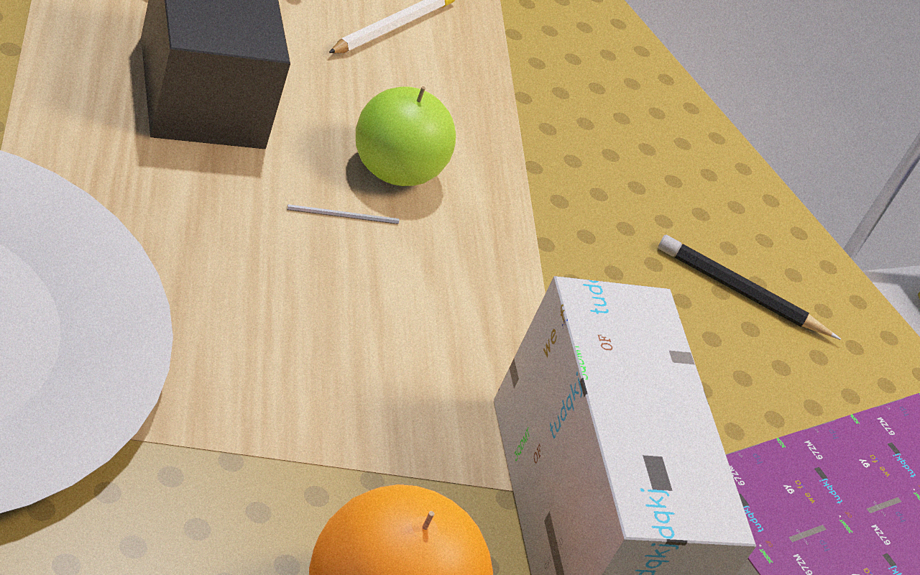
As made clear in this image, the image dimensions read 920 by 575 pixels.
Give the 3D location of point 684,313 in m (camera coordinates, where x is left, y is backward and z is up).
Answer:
(-0.135, -0.947, -0.015)

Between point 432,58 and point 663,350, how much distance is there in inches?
14.09

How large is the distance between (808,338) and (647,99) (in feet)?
0.73

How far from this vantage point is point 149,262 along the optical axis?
82.0 cm

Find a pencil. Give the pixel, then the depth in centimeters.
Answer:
(742,285), 97.0 centimeters

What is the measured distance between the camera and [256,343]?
0.82 meters

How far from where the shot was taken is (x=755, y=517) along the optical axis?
807 mm

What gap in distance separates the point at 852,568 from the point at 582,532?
17.0 cm

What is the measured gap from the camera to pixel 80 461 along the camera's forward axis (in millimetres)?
720

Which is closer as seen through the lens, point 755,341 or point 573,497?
point 573,497

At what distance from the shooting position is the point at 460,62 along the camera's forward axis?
1058mm

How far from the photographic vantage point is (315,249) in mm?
888

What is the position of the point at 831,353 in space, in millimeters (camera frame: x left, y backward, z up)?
(-227, -962, -41)

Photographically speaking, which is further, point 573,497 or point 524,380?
point 524,380

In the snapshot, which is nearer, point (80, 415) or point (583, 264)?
point (80, 415)

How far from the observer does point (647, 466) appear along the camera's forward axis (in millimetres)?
709

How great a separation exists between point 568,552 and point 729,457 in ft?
0.46

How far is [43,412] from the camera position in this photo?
2.432 feet
